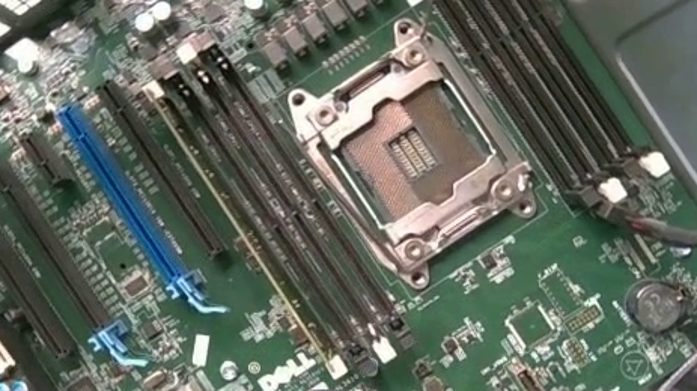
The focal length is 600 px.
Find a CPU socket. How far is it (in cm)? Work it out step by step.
Position in the image: (407, 143)
Edges: (357, 72), (467, 234)
Apparent size = √((467 - 357)² + (234 - 72)²) = 196 px
True size ≈ 8.4 cm
Distance from the camera = focal length × true size / apparent size = 600 × 8.4 / 196 = 25.7 cm
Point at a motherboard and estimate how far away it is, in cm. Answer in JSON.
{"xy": [319, 151], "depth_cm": 26.1}
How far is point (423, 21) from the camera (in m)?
0.251
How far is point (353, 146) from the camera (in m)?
0.260
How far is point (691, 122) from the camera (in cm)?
23.3
